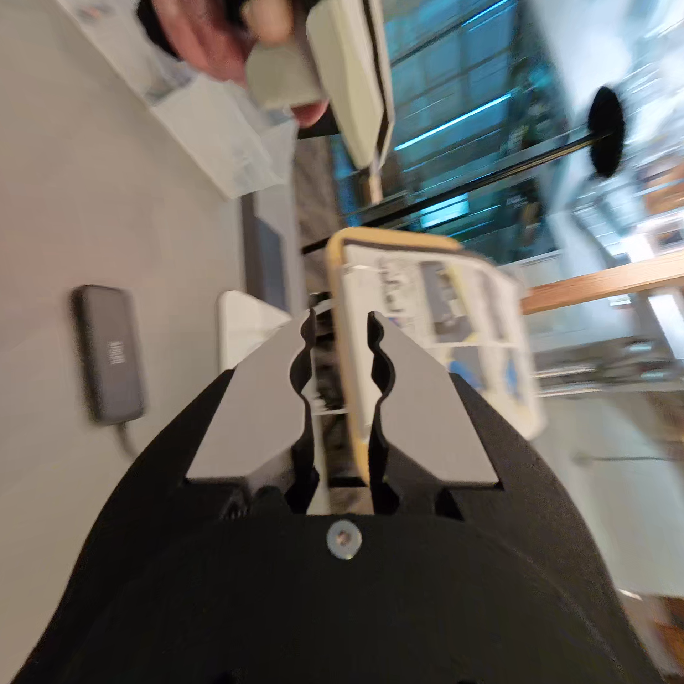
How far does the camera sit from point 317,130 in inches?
39.26

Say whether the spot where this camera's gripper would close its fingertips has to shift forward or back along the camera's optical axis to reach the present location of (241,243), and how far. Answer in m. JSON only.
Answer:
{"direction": "forward", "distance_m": 0.309}

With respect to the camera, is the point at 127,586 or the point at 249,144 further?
the point at 249,144

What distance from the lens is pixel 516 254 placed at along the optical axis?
14.462 feet

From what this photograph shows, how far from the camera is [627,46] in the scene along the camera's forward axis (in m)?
2.31

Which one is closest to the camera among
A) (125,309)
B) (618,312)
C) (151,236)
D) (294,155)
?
(125,309)

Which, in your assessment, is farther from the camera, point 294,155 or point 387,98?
point 294,155

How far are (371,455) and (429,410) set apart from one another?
20mm

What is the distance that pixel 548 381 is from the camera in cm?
376.5

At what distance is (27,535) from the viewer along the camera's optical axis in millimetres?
189

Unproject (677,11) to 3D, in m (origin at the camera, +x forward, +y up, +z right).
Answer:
(1.900, 2.187, 2.220)

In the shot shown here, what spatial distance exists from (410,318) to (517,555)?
348 millimetres

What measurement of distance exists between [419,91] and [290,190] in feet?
19.81

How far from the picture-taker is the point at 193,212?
38.4 cm

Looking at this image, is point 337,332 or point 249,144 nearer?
point 337,332

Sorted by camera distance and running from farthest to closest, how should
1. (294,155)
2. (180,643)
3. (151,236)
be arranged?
(294,155), (151,236), (180,643)

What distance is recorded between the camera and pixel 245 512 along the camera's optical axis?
2.55 inches

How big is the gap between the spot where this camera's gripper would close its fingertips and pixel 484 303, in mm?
374

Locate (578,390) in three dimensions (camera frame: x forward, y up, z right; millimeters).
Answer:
(3472, -593, 2859)

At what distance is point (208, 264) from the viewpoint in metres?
0.39

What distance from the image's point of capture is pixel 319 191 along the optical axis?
3195 mm

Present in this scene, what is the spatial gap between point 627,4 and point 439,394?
14.532ft

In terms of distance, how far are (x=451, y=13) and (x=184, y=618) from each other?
251.15 inches

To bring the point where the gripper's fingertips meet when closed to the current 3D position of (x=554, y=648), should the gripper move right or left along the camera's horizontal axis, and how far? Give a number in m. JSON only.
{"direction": "right", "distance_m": 0.028}

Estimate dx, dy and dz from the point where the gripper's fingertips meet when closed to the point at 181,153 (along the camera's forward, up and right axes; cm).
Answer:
(23.4, 23.9, -21.6)

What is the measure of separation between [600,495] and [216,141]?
15.954 ft

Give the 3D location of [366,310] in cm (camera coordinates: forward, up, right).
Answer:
(35.9, 3.9, 3.1)
